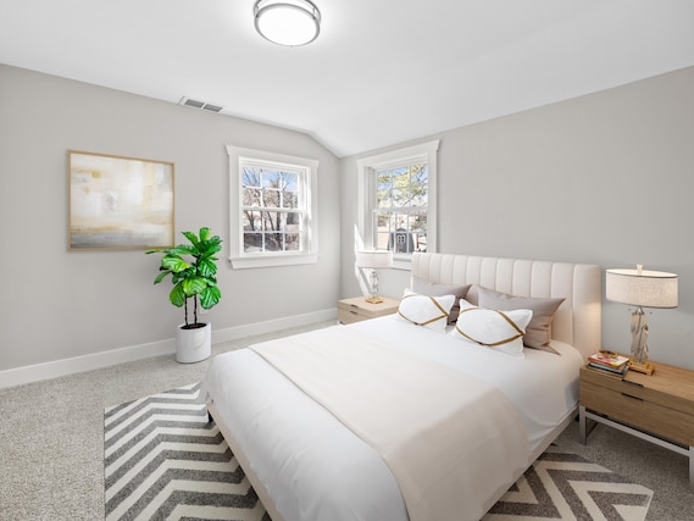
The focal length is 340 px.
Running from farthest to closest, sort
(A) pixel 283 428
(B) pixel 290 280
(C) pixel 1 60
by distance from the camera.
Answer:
(B) pixel 290 280
(C) pixel 1 60
(A) pixel 283 428

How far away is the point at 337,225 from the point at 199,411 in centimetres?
311

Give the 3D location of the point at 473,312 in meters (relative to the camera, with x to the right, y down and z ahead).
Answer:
(0.92, 0.38, 2.49)

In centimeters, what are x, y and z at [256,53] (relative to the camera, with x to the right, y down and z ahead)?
(-69, -158, 255)

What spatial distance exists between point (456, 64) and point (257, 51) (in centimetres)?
156

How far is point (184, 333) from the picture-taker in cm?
328

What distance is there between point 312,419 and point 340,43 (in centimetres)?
245

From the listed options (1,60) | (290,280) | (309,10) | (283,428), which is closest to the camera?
(283,428)

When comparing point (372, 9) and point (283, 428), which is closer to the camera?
point (283, 428)

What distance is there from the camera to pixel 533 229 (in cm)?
293

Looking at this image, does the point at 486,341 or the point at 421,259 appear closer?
the point at 486,341

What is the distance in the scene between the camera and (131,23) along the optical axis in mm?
2177

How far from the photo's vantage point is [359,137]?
4201 mm

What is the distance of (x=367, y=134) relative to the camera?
13.4ft

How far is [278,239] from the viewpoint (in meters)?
4.46

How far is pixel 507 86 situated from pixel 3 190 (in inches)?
166

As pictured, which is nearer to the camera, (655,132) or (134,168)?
(655,132)

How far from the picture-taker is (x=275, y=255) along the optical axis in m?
4.32

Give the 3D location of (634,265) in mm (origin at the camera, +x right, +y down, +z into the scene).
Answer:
(1997, 34, 2406)

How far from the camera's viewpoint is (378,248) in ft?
15.1

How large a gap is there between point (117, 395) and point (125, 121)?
2.51 metres

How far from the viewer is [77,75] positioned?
9.36ft

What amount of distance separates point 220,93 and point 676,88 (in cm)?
352
